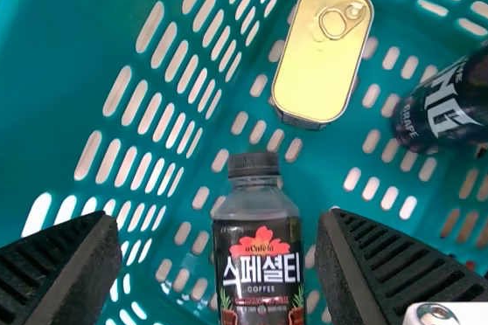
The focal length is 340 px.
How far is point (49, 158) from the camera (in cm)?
13.8
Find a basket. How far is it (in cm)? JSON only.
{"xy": [113, 96], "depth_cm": 15.8}
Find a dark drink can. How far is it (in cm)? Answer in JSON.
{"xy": [470, 103], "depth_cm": 18.4}
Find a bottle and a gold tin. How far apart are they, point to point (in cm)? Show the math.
Bottle: pixel (256, 223), depth ≈ 22.9 cm
Gold tin: pixel (328, 32), depth ≈ 24.9 cm
Offset in the image plane ≈ 14.8 cm
Depth offset = 24.9 - 22.9 = 2.0 cm
Distance = sqrt(offset in the image plane^2 + depth offset^2) = sqrt(14.8^2 + 2.0^2) = 14.9 cm
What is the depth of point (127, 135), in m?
0.185
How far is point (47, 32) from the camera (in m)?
0.110
